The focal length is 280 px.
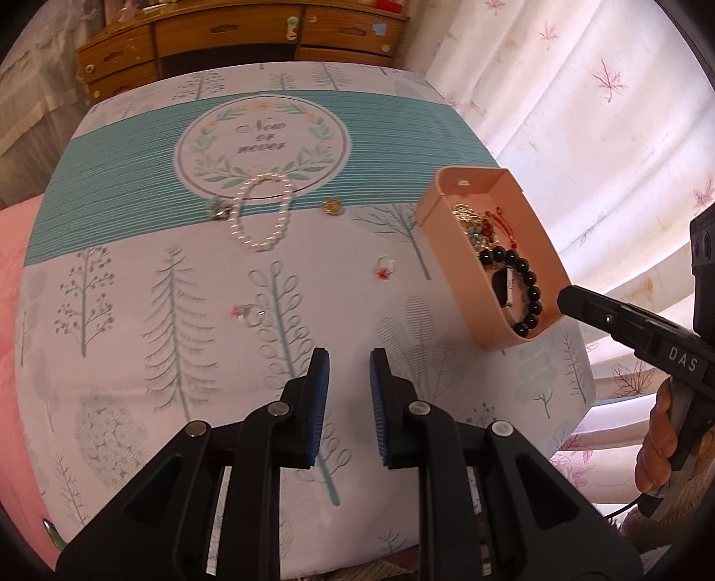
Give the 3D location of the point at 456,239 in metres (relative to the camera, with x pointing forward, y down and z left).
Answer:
(0.216, -0.034, -0.089)

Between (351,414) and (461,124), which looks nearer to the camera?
(351,414)

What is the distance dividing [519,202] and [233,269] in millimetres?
306

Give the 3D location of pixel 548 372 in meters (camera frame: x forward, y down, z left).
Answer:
(0.228, 0.100, -0.215)

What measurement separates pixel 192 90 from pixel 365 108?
10.59 inches

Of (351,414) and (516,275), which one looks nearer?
(351,414)

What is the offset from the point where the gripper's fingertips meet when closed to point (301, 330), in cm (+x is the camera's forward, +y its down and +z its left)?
(6.7, 0.1, 3.5)

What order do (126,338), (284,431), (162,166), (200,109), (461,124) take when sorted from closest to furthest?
(284,431) → (126,338) → (162,166) → (200,109) → (461,124)

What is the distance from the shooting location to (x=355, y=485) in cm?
15.8

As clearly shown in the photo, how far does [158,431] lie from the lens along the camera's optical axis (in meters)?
0.14

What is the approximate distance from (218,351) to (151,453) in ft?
0.34

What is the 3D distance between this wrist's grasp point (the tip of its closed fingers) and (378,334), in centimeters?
8.2

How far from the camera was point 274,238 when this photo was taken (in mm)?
218

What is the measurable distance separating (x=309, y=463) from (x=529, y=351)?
25.9 centimetres

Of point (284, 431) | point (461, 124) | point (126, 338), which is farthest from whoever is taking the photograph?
point (461, 124)

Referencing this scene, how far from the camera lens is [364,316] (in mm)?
212

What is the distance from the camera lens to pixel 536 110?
1.043 feet

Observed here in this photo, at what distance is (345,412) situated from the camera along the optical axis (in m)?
0.18

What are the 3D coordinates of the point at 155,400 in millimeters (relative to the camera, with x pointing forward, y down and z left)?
(150, 88, 144)

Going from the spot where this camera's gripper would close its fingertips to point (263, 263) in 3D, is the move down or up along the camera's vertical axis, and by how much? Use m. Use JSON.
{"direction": "up", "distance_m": 0.049}

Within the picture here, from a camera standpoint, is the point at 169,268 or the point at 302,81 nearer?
the point at 169,268

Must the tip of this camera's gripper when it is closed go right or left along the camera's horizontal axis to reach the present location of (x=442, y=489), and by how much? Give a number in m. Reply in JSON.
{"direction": "right", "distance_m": 0.021}

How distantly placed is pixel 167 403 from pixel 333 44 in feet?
3.35

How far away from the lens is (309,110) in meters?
0.31

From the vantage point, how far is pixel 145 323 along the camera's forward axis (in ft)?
0.56

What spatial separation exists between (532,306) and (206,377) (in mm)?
283

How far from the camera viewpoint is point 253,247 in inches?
8.40
